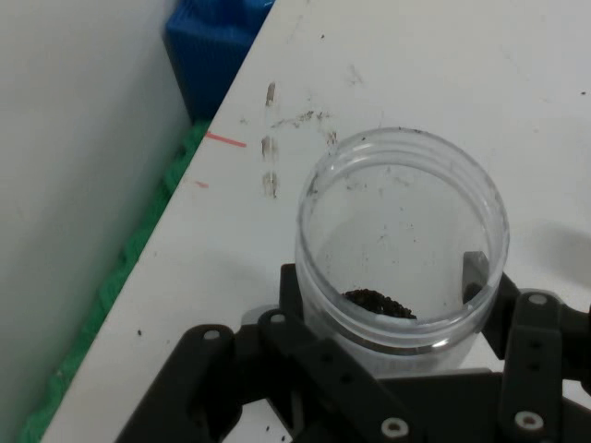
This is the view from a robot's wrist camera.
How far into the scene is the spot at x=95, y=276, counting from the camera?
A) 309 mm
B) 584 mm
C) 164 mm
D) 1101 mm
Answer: B) 584 mm
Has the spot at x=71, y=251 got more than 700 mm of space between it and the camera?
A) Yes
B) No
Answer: B) No
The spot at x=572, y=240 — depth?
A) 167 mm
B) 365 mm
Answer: B) 365 mm
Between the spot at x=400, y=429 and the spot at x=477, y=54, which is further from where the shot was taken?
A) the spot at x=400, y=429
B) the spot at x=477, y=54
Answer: B) the spot at x=477, y=54
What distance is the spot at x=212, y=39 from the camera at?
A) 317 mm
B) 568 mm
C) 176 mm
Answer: B) 568 mm
